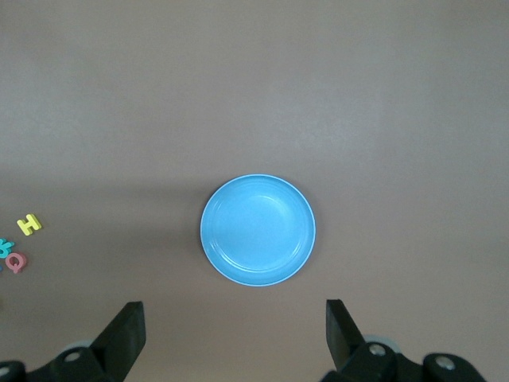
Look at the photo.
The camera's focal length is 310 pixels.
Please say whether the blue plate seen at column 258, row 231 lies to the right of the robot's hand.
Yes
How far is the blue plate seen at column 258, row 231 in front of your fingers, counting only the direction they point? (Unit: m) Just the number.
0.378
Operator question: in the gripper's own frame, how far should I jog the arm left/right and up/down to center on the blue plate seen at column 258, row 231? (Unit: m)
0.019 right; 0.053 down
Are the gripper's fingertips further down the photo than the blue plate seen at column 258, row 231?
Yes
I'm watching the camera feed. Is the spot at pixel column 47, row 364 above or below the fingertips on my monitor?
Below
